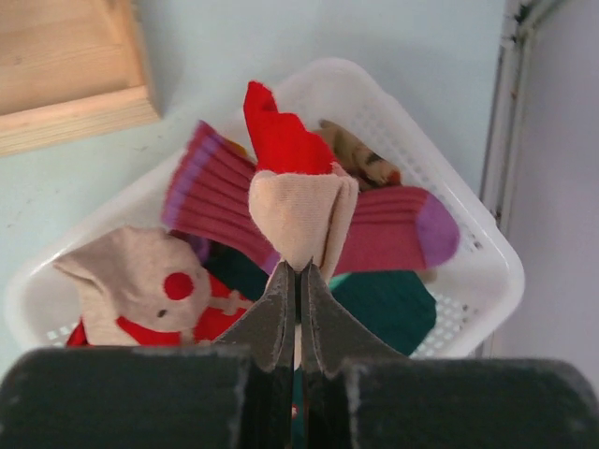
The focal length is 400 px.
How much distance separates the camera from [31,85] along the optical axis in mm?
428

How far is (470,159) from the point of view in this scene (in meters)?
0.450

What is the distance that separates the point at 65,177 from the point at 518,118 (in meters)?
0.538

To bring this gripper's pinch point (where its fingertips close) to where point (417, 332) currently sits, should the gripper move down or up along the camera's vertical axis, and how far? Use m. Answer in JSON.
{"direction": "down", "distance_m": 0.074}

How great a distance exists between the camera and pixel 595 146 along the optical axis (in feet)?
1.242

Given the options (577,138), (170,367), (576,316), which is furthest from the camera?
(577,138)

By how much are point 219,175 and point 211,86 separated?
0.191 m

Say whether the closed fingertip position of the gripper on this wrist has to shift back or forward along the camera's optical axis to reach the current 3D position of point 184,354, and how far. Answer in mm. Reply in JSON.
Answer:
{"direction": "back", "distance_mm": 116}

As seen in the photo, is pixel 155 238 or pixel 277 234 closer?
pixel 277 234

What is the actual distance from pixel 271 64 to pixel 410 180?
214 millimetres

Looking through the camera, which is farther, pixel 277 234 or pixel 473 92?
pixel 473 92

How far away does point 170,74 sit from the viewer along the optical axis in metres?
0.445

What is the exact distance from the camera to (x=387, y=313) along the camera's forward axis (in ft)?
1.106

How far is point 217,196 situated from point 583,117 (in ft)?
1.230

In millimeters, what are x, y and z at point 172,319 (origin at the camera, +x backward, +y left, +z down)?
(-271, 85, 64)

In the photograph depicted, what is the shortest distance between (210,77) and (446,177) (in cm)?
27.8

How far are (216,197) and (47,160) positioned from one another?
0.792 ft

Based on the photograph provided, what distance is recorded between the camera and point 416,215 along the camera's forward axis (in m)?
0.357

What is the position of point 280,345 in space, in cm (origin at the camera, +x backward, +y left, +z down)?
(-7.7, 0.4, 2.3)

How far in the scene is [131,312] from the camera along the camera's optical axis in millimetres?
275

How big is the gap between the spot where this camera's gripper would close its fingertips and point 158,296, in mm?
166

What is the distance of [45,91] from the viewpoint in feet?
1.405

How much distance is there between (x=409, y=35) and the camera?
1.538ft

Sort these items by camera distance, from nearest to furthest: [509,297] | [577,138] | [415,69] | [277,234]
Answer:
[277,234], [509,297], [577,138], [415,69]

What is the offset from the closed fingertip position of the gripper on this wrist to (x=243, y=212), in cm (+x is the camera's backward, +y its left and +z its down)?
(-16.3, 4.3, -2.6)

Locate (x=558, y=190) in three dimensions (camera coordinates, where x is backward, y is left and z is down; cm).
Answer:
(-42.0, -27.3, -3.6)

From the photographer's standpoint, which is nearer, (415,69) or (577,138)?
(577,138)
